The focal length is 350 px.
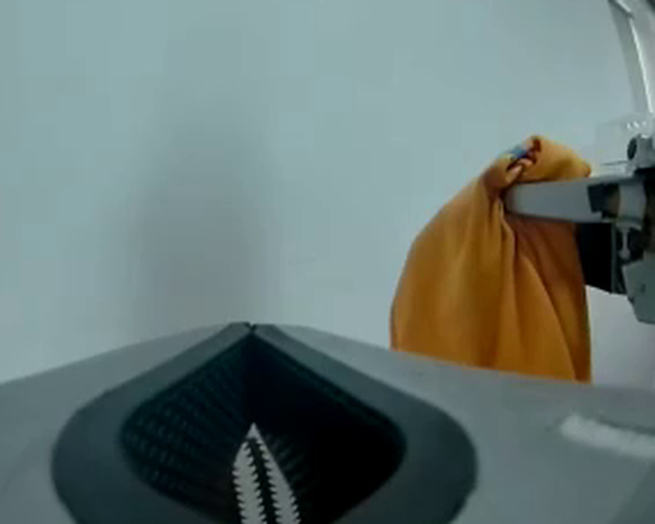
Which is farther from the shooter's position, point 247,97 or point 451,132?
point 451,132

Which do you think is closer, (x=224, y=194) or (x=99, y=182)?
(x=99, y=182)

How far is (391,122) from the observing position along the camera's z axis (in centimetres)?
75.4

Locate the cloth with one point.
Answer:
(499, 274)

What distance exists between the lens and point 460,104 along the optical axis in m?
0.86

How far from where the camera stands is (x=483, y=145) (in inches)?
36.53

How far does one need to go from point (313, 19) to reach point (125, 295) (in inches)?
26.39

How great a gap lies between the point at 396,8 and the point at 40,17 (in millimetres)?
812

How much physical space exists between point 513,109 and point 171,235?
3.450 feet

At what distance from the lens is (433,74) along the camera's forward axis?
805 mm

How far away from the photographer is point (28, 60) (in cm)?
36.7

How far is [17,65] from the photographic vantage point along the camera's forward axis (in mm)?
359

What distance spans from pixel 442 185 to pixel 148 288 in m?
0.70

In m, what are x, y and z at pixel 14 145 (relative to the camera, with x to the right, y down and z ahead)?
(-0.499, -0.156, 0.394)

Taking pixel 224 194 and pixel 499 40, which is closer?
pixel 224 194

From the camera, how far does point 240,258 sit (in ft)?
2.07

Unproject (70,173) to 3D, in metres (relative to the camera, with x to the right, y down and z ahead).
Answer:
(-0.414, -0.122, 0.451)

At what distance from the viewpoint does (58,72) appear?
1.311 ft
